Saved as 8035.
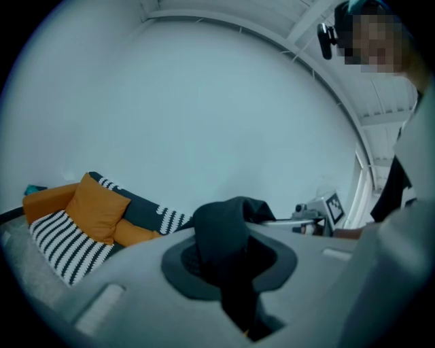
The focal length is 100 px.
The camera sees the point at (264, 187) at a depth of 84.7 centimeters.
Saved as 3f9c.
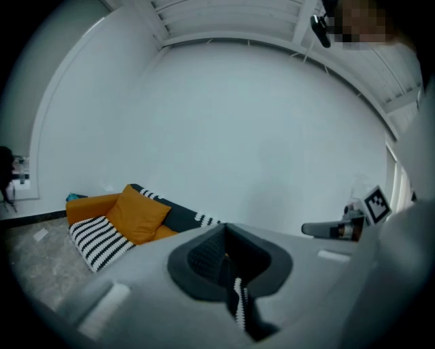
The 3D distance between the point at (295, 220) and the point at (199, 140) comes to 108.8 centimeters.
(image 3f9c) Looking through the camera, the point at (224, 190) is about 82.5 centimeters away.
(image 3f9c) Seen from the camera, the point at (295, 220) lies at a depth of 72.9 centimeters.
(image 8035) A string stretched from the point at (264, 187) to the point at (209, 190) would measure 47.1 centimeters.
